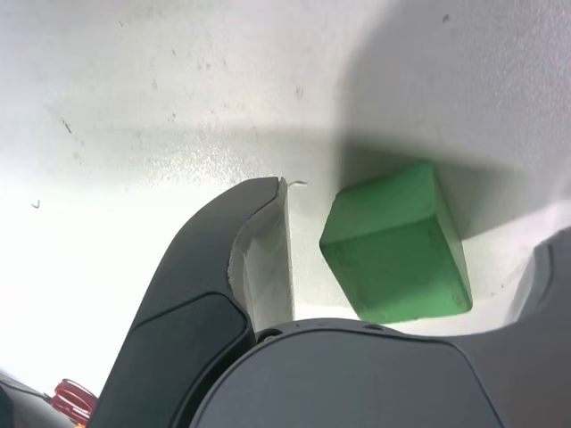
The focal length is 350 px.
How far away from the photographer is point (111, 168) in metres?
0.19

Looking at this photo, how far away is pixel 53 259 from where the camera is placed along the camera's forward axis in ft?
0.83

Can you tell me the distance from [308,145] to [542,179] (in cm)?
8.6

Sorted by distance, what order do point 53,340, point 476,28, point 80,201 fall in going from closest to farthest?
point 476,28
point 80,201
point 53,340

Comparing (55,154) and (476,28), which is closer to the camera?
(476,28)

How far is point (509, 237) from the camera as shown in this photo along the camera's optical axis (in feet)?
0.45

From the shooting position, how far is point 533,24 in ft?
0.33

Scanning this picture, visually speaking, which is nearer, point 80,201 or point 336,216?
point 336,216

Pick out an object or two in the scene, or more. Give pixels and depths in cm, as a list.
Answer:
- small matte green cube (398,242): 10.5 cm

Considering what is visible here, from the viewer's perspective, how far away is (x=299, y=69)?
130 mm

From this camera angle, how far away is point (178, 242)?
0.291ft

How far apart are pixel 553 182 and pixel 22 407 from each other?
63.5cm

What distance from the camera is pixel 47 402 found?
43.7cm

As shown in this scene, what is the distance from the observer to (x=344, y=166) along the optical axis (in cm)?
14.4

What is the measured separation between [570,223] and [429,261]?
0.07 meters

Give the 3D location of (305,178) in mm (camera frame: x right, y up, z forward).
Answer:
(10, 16, 153)

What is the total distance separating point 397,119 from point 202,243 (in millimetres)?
86

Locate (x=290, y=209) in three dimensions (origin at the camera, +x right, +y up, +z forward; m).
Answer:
(0.003, 0.003, 0.163)
